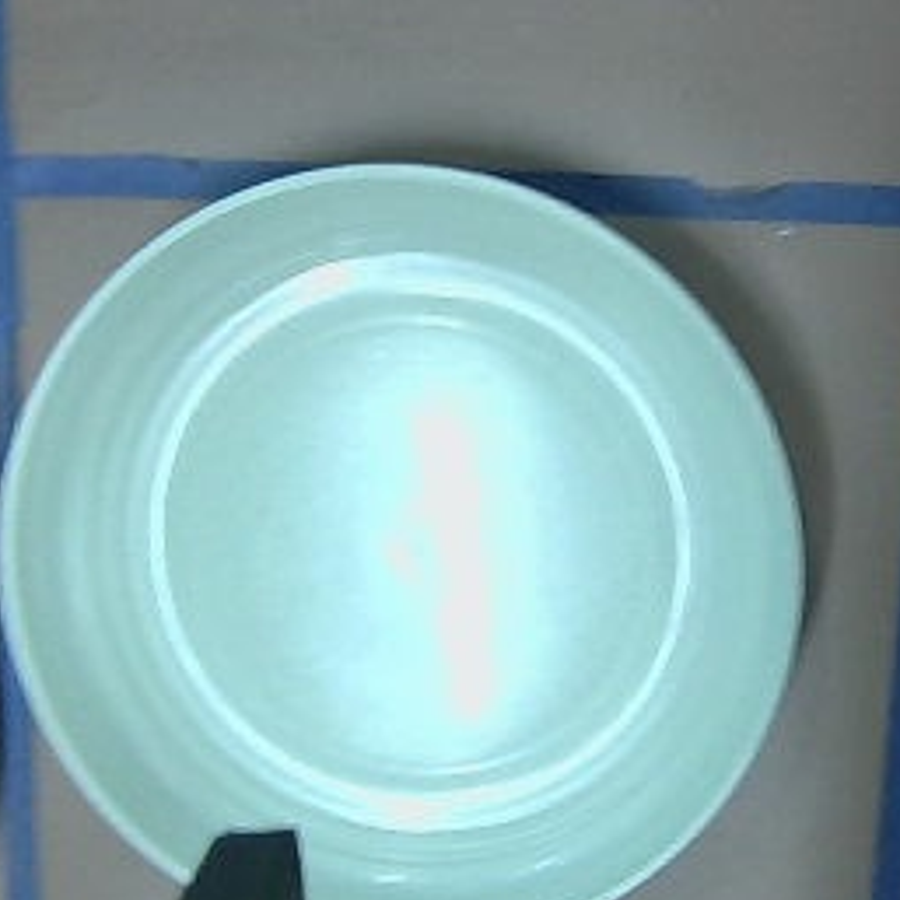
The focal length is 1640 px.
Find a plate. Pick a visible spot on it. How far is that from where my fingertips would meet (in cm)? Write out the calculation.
Where the fingertips would meet: pixel (792, 865), depth ≈ 15.9 cm
Plate: pixel (404, 541), depth ≈ 41.5 cm
Forward = object depth − fingertip depth = 41.5 − 15.9 = 25.6 cm
Right of the fingertips ≈ -8.0 cm
Down from the fingertips ≈ -2.0 cm
Straight-line distance = √(forward² + right² + down²) = √(25.6² + (-8.0)² + (-2.0)²) = 26.9 cm
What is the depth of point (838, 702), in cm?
42.3
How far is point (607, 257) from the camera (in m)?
0.379
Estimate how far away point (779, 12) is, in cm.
38.4
